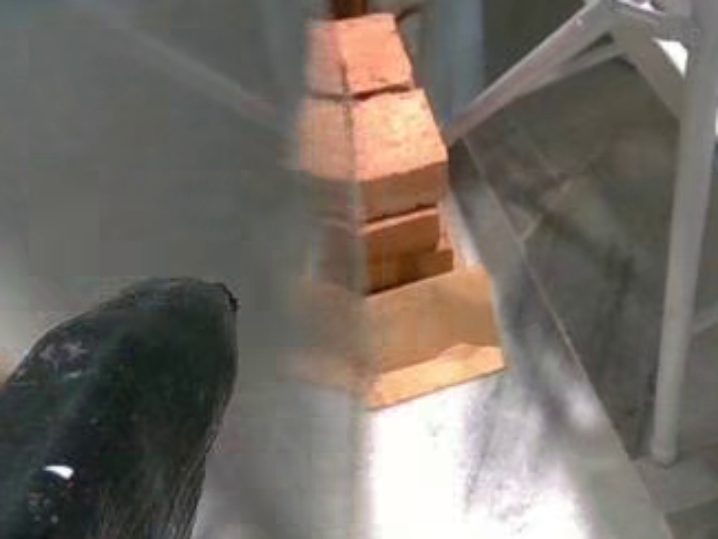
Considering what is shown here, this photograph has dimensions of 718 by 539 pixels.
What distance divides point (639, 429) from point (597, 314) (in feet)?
0.394

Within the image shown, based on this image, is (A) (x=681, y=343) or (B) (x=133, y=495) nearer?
(B) (x=133, y=495)

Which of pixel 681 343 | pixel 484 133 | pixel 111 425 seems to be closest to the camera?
pixel 111 425

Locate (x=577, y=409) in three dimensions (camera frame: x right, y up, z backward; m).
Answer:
(0.201, -0.129, -0.811)

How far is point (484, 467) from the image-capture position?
794mm

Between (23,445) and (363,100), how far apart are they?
0.748 m

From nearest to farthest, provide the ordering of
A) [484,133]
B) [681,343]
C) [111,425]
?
[111,425], [681,343], [484,133]

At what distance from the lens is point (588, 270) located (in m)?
0.878

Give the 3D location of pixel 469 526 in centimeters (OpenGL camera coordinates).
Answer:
(9.6, -22.2, -77.0)

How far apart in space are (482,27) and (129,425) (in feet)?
2.732

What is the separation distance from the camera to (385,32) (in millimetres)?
829

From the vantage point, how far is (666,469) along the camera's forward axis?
2.540ft

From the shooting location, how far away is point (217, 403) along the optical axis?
0.328ft

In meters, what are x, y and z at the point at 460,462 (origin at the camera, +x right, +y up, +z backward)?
(0.091, -0.173, -0.799)

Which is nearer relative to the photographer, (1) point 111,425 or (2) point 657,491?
(1) point 111,425

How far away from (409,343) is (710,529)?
0.313 metres

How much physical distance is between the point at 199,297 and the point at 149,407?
23mm

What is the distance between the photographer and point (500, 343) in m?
0.850

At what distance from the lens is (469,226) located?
36.02 inches

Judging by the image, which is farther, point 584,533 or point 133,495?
point 584,533

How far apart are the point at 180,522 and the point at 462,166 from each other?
879 mm

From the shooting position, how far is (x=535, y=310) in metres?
0.864

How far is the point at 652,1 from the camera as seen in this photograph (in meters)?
0.507
